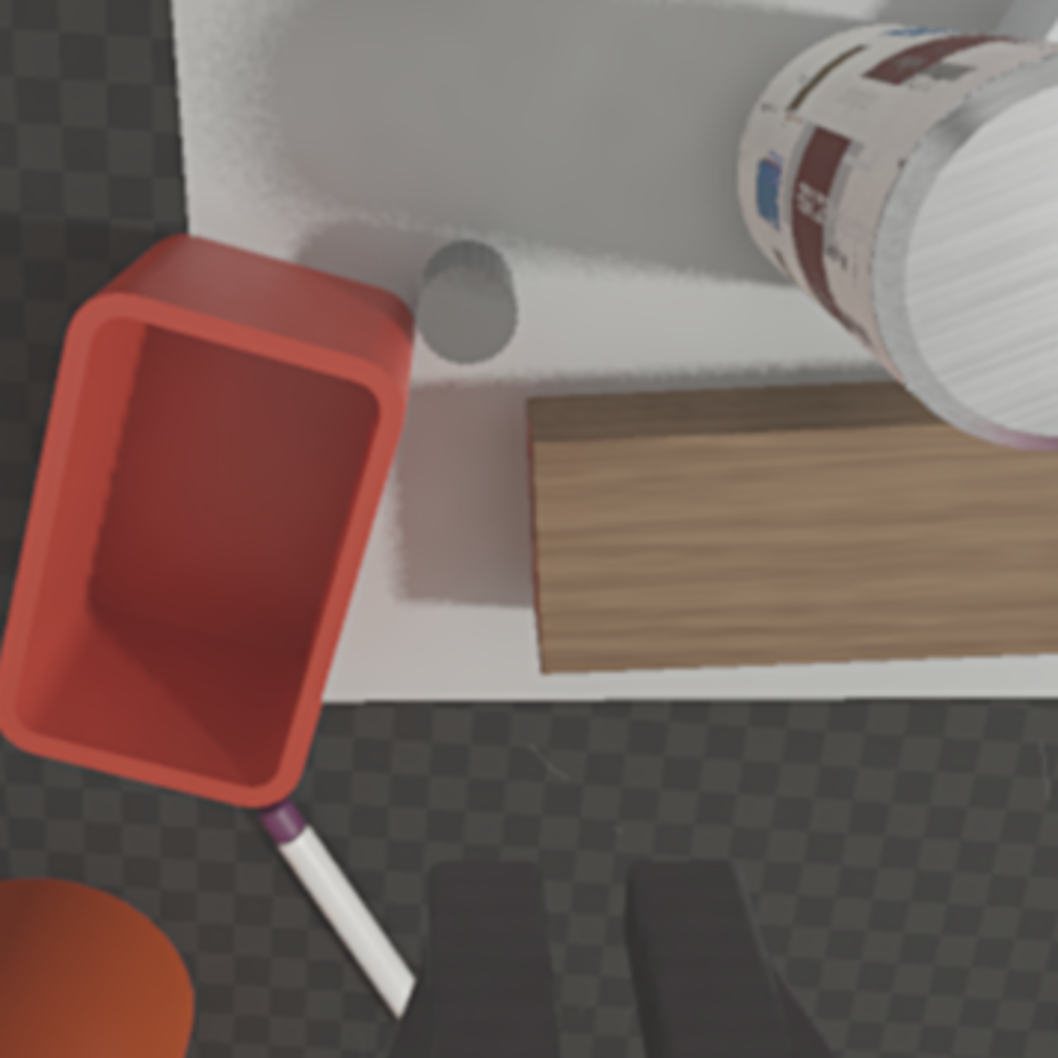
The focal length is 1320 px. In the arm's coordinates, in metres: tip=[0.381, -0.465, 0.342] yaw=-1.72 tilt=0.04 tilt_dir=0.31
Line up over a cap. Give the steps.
Cap: pixel (466, 303)
Where the gripper would land: (502, 250)
Offset right in the image ≈ -0.009 m
Offset up in the image ≈ -0.006 m
Image right, in the arm's axes = (cos(yaw), sin(yaw)) = (cos(-1.72), sin(-1.72)) = (-0.149, -0.989)
Image up, in the arm's axes = (-sin(yaw), cos(yaw)) = (0.989, -0.149)
Move = offset right × image right + offset up × image up = -0.009 × (-0.149, -0.989) + (-0.006) × (0.989, -0.149) = (-0.005, 0.010) m
Target = tip + move = (0.381, -0.465) + (-0.005, 0.010) = (0.376, -0.455) m
Length of the move = √((-0.005)² + 0.010²) = 0.011 m
Already lined up (within 0.02 m)? 0.011 < 0.02, so yes
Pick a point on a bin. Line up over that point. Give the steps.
Bin: pixel (203, 517)
Where the gripper would land: (502, 250)
Offset right in the image ≈ -0.079 m
Offset up in the image ≈ -0.073 m
Image right, in the arm's axes = (cos(yaw), sin(yaw)) = (cos(-1.72), sin(-1.72)) = (-0.149, -0.989)
Image up, in the arm's axes = (-sin(yaw), cos(yaw)) = (0.989, -0.149)
Move = offset right × image right + offset up × image up = -0.079 × (-0.149, -0.989) + (-0.073) × (0.989, -0.149) = (-0.060, 0.089) m
Target = tip + move = (0.381, -0.465) + (-0.060, 0.089) = (0.321, -0.376) m
Length of the move = √((-0.060)² + 0.089²) = 0.107 m
Already lined up (within 0.02 m)? 0.107 ≥ 0.02, so no
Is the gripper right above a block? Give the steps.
Block: pixel (804, 531)
Where the gripper would land: (502, 250)
Offset right in the image ≈ 0.073 m
Offset up in the image ≈ -0.061 m
Image right, in the arm's axes = (cos(yaw), sin(yaw)) = (cos(-1.72), sin(-1.72)) = (-0.149, -0.989)
Image up, in the arm's axes = (-sin(yaw), cos(yaw)) = (0.989, -0.149)
Move = offset right × image right + offset up × image up = 0.073 × (-0.149, -0.989) + (-0.061) × (0.989, -0.149) = (-0.071, -0.063) m
Target = tip + move = (0.381, -0.465) + (-0.071, -0.063) = (0.310, -0.528) m
Length of the move = √((-0.071)² + (-0.063)²) = 0.095 m
Lined up (within 0.02 m)? 0.095 ≥ 0.02, so no
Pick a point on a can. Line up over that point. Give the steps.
Can: pixel (1020, 223)
Where the gripper would land: (502, 250)
Offset right in the image ≈ 0.079 m
Offset up in the image ≈ 0.029 m
Image right, in the arm's axes = (cos(yaw), sin(yaw)) = (cos(-1.72), sin(-1.72)) = (-0.149, -0.989)
Image up, in the arm's axes = (-sin(yaw), cos(yaw)) = (0.989, -0.149)
Move = offset right × image right + offset up × image up = 0.079 × (-0.149, -0.989) + 0.029 × (0.989, -0.149) = (0.017, -0.082) m
Target = tip + move = (0.381, -0.465) + (0.017, -0.082) = (0.398, -0.547) m
Length of the move = √(0.017² + (-0.082)²) = 0.084 m
Already lined up (within 0.02 m)? 0.084 ≥ 0.02, so no
